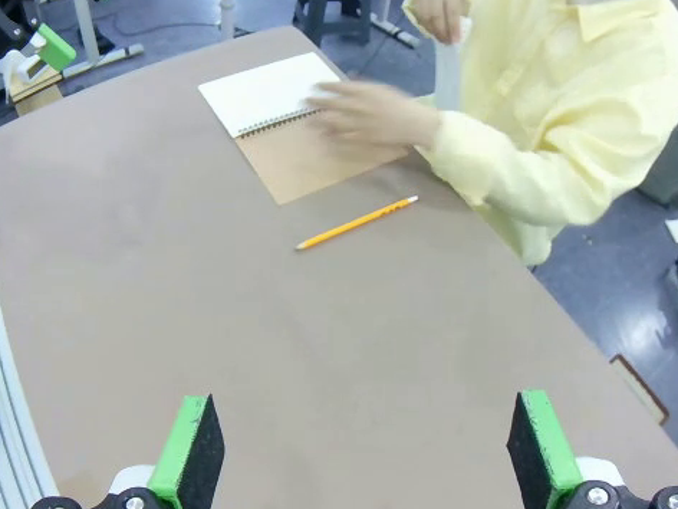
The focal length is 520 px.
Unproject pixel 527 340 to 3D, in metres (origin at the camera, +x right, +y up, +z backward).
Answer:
(0.218, -0.099, -0.571)

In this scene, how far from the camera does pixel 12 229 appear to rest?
600 mm

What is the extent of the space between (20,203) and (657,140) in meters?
0.85

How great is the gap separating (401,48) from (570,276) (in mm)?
1350

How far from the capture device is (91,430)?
47.1 cm

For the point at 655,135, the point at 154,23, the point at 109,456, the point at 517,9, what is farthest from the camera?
the point at 154,23

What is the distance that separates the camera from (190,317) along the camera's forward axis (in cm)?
55.7

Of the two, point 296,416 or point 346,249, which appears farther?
point 346,249

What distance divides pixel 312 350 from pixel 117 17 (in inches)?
103.30

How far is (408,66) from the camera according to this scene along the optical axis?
7.463ft

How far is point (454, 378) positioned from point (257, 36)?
2.235ft

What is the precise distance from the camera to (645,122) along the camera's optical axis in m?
0.56

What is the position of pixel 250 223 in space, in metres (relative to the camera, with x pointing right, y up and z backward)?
(-0.109, 0.038, -0.635)

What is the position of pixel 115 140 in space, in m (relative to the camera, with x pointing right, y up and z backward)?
(-0.328, 0.166, -0.704)

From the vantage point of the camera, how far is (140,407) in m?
0.49

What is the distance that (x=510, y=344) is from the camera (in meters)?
0.57

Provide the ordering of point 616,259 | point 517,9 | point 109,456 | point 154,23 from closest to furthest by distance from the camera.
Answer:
point 109,456 < point 517,9 < point 616,259 < point 154,23

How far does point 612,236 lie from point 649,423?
1.55m

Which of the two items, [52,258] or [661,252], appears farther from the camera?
[661,252]

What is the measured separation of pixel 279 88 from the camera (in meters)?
0.79

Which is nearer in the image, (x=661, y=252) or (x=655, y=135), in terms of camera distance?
(x=655, y=135)

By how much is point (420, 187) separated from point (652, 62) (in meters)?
0.35

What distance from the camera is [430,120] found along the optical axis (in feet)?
2.08
